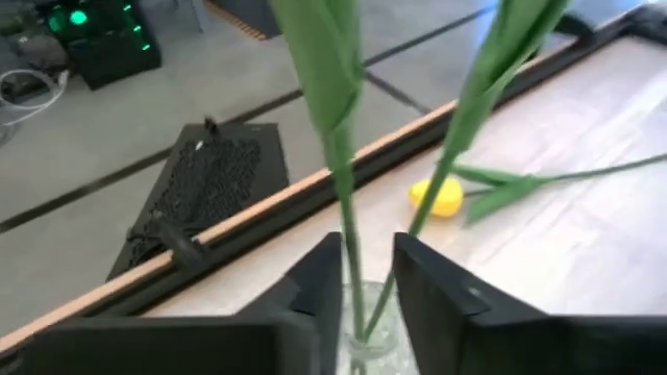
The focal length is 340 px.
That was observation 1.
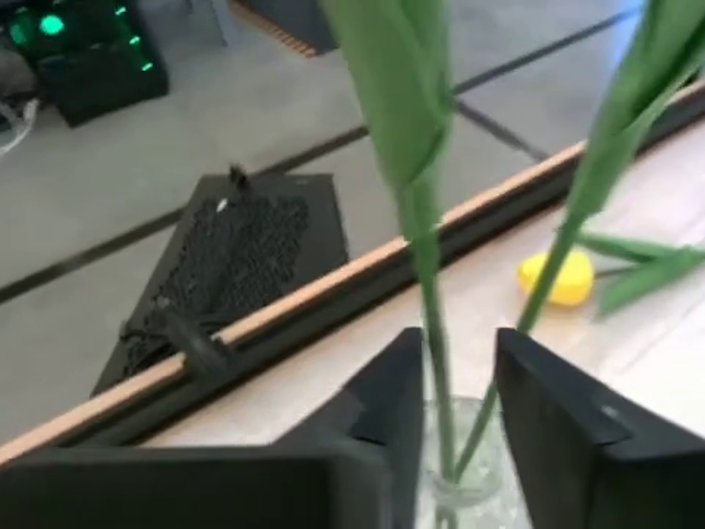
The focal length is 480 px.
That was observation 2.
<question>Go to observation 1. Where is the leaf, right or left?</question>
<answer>Right.</answer>
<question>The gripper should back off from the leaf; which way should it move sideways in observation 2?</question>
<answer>Left.</answer>
